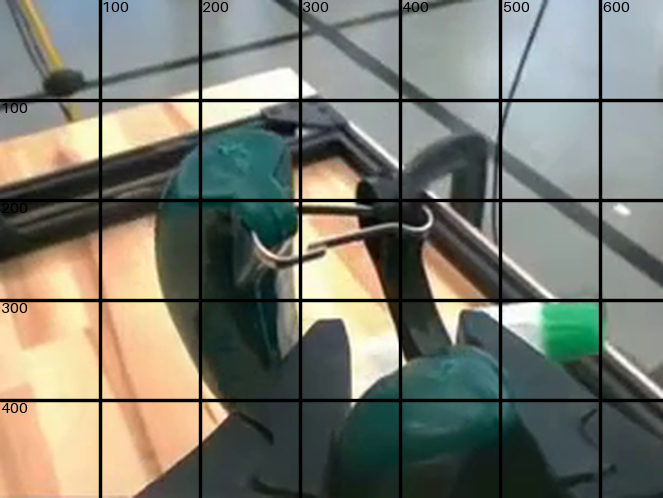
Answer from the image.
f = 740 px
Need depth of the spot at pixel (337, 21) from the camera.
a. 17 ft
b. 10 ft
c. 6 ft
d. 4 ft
b. 10 ft
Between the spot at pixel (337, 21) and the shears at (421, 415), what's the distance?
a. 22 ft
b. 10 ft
b. 10 ft
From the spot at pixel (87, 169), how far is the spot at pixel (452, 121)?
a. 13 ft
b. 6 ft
b. 6 ft
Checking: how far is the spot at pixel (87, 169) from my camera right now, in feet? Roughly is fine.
2 ft
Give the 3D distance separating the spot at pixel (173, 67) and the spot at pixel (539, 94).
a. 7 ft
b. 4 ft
b. 4 ft
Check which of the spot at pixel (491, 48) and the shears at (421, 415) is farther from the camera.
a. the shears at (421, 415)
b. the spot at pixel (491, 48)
b. the spot at pixel (491, 48)
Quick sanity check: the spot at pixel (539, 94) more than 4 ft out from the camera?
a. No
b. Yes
b. Yes
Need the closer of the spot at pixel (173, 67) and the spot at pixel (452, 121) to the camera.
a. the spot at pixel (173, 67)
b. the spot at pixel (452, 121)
b. the spot at pixel (452, 121)
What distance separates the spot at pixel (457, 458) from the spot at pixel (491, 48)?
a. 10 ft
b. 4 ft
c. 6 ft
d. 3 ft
a. 10 ft
